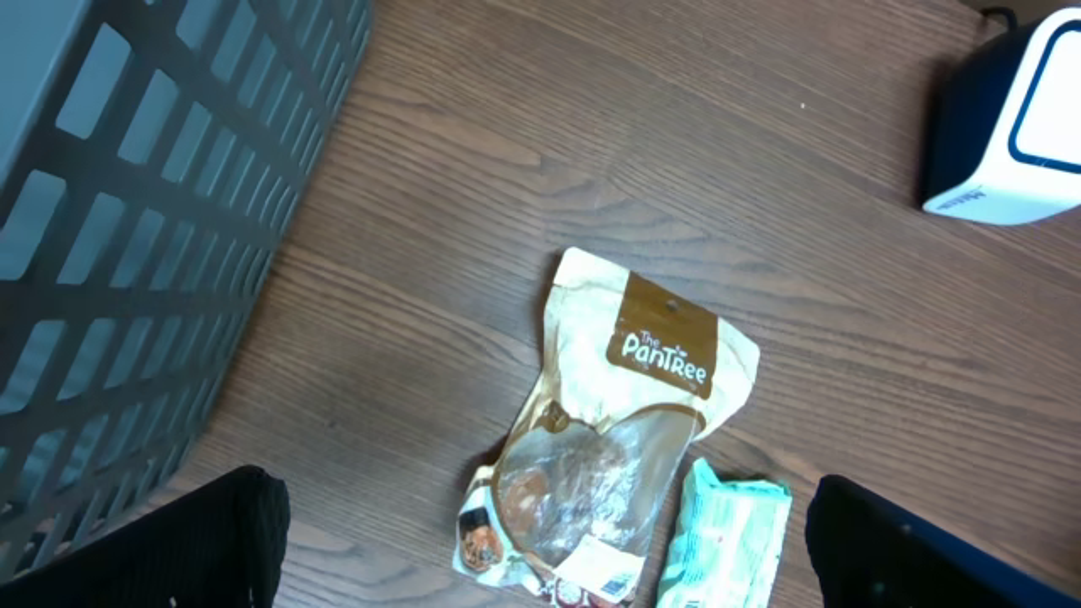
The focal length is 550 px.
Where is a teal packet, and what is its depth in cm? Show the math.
Position in the image: (718, 573)
Edge pixels: (677, 532), (778, 557)
Size in pixels = sqrt((778 - 677)^2 + (557 - 532)^2) = 104 px
True size ≈ 7.1 cm
Distance from the camera = focal length * true size / size in pixels = 550 * 7.1 / 104 = 37.5 cm
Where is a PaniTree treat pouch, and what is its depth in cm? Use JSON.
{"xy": [651, 365], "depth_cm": 33.0}
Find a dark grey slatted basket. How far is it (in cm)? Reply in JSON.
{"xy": [171, 103], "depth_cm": 16.5}
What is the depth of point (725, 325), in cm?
36.6
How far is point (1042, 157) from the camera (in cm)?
35.1
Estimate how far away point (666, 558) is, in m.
0.37
